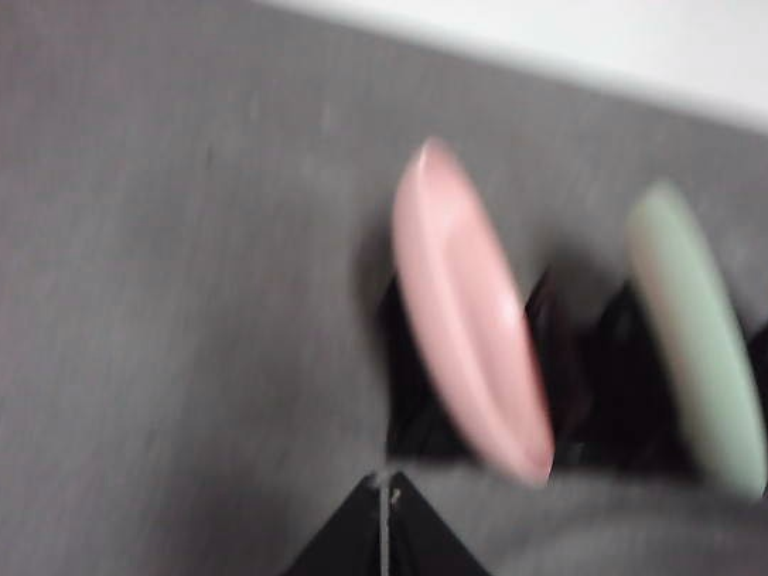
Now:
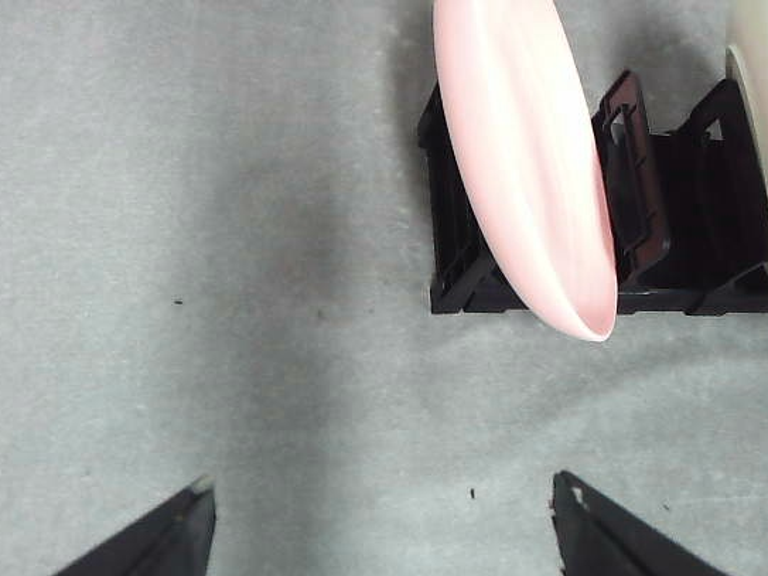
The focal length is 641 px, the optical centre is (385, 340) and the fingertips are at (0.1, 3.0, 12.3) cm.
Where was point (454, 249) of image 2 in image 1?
[409, 398]
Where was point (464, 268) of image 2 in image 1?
[415, 416]
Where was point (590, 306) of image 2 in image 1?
[530, 447]
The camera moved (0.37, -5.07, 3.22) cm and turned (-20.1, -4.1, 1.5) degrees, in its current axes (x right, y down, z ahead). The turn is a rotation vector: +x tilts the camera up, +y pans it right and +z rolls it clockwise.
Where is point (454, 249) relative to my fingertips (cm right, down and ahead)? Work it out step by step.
Same point in image 1: (409, 398)
Lens distortion: small
With the camera's turn undone = (409, 398) rotated by (20.1, 4.1, -1.5) degrees = (456, 167)
Shift in y = 167 − 249 = -82 px
Pixels from centre = 167 − 340 = -173 px
Depth = (focal length × move down − pixels from centre × move ahead) / shift = (641 × (-5.07) − (-173) × 3.22) / (-82) = (-3249.87 − (-557.06)) / (-82) = -2692.81 / (-82) = 32.8 cm
Right of the camera = (x − centre x) × depth / focal length = (454 − 385) × 32.8 / 641 = 3.5 cm
Down from the camera = (y − centre y) × depth / focal length = (249 − 340) × 32.8 / 641 = -4.7 cm
From the fingertips = (right, down, depth) − fingertips = (3.5, -4.7, 32.8) − (0.1, 3.0, 12.3) = (3.4, -7.7, 20.5) cm
Between the fingers? no
